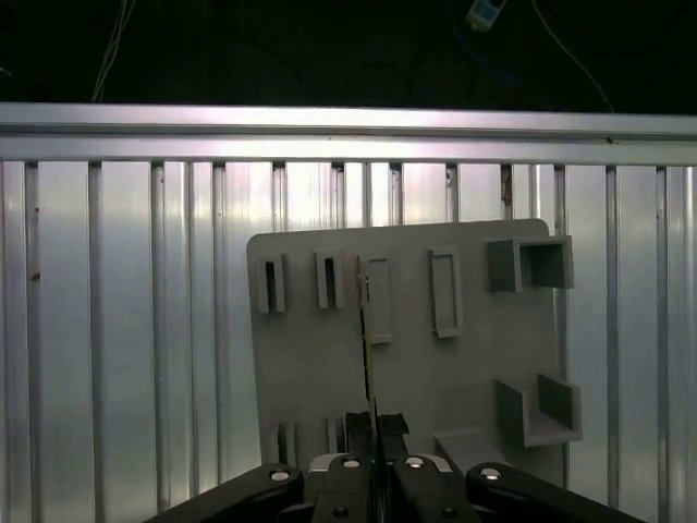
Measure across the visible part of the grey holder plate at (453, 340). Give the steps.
True span ≈ 20.8 cm
Edges: (256, 364), (557, 349)
Span in pixels = √((557 - 256)² + (364 - 349)²) = 301 px
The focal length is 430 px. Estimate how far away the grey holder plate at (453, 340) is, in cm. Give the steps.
Depth = focal length × true span / span in pixels = 430 × 20.8 / 301 = 29.7 cm
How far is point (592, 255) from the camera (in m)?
0.310
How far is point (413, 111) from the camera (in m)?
0.299
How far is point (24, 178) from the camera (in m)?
0.277
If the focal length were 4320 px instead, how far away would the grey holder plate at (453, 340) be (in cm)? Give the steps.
Depth = focal length × true span / span in pixels = 4320 × 20.8 / 301 = 298.5 cm
